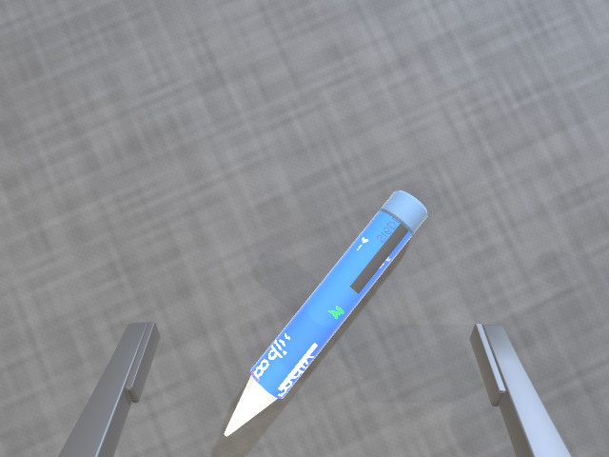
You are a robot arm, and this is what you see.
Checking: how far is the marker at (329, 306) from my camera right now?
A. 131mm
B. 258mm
A
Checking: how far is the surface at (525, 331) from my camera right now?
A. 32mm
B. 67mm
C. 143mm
C
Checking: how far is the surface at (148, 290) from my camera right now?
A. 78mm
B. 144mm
B
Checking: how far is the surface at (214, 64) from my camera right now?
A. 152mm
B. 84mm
A
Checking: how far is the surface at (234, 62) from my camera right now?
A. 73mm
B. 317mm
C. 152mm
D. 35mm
C
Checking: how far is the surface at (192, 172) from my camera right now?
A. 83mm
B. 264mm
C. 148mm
C
